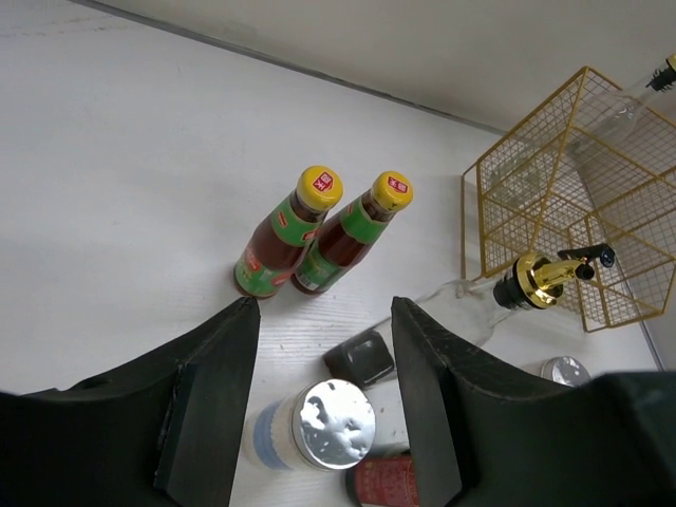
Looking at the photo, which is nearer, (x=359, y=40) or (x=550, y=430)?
(x=550, y=430)

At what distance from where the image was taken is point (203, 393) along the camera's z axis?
88 millimetres

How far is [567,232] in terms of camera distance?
0.75 meters

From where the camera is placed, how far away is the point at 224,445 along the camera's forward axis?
4.10 inches

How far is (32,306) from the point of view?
1.146ft

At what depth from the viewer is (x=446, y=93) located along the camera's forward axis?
0.73 metres

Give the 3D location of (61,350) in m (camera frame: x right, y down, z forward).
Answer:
(-0.236, 0.077, 0.346)

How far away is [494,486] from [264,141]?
0.53 metres

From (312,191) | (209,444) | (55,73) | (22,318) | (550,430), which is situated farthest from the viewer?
(55,73)

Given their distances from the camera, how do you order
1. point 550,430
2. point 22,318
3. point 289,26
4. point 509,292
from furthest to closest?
1. point 289,26
2. point 22,318
3. point 509,292
4. point 550,430

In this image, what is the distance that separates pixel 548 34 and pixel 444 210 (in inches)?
12.96

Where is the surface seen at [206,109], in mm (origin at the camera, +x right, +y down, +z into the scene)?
(-169, -189, 517)

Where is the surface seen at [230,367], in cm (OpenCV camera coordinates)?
(-3.0, 2.9, 11.0)

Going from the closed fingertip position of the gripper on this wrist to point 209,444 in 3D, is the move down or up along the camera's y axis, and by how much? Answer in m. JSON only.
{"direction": "down", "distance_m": 0.026}

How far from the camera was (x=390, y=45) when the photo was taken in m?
0.63

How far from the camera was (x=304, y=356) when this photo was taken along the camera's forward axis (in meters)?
0.44

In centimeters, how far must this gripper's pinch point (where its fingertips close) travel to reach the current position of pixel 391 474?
26.9

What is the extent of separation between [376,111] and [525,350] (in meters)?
0.43

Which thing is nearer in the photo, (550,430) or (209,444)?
(550,430)

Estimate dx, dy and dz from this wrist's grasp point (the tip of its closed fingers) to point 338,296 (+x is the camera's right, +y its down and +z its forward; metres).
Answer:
(0.003, 0.027, 0.340)

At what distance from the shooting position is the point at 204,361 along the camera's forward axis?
3.50 inches

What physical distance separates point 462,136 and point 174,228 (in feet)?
1.75

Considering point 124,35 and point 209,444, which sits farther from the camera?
point 124,35

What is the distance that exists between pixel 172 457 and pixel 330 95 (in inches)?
24.73

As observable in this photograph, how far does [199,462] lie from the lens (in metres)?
0.09

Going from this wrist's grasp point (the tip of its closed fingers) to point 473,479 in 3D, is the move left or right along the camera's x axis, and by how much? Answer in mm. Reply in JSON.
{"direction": "right", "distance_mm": 28}

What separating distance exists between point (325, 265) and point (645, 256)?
0.70m
